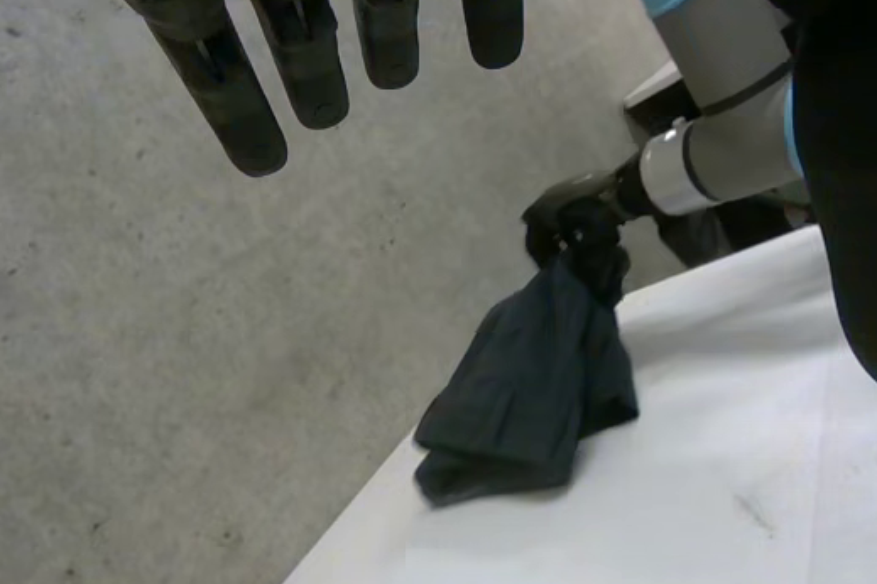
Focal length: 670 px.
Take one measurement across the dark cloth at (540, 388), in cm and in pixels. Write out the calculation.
Real span ≈ 25.3 cm
Edges: (436, 506), (614, 305)
Span in pixels = √((614 - 436)² + (506 - 305)²) = 268 px
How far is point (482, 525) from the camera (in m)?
0.541
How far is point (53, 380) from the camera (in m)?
0.584
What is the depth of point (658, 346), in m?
0.648
